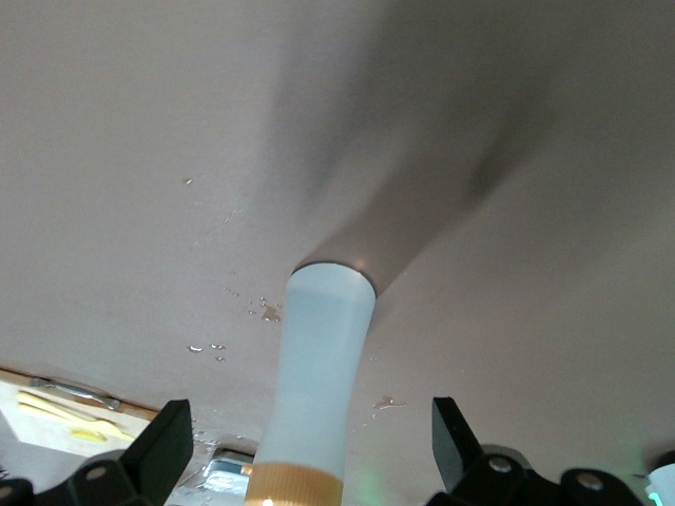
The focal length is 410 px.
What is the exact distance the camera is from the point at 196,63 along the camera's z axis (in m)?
0.205

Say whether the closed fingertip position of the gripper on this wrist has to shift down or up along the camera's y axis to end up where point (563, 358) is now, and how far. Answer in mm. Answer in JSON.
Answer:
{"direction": "down", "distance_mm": 32}

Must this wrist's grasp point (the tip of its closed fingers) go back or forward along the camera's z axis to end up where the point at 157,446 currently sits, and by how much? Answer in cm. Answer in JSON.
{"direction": "back", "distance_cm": 4.4}

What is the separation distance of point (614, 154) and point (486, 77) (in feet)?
0.271

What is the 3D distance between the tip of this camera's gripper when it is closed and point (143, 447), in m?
0.067

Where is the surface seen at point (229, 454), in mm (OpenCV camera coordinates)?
(-186, 337, 683)

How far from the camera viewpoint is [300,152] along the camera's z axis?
23.7 cm

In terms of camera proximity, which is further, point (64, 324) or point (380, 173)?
point (64, 324)

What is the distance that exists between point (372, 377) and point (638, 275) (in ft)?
0.845

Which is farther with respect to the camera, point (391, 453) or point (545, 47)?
point (391, 453)

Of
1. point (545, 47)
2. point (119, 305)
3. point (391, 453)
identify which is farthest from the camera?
point (391, 453)

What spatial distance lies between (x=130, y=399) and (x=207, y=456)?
0.251 meters

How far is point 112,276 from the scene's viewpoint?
14.05 inches

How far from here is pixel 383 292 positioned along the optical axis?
32.2 cm

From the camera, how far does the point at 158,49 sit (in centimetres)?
20.3

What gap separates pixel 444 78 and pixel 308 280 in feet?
0.544

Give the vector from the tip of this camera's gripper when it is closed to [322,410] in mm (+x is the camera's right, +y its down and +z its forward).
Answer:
(0, 34, 80)

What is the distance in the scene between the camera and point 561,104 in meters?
0.196

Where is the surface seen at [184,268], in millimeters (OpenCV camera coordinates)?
(-128, 11, 334)

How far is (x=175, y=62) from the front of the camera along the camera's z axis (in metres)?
0.206

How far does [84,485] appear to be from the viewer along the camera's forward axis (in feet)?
0.320

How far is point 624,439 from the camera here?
1.517 feet

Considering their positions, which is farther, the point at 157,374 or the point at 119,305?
the point at 157,374

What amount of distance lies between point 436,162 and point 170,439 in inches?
7.25

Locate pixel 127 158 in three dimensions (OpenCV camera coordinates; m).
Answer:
(-0.135, -0.061, 0.256)

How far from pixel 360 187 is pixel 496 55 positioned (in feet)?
0.330

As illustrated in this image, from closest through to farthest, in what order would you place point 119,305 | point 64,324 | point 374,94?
point 374,94
point 119,305
point 64,324
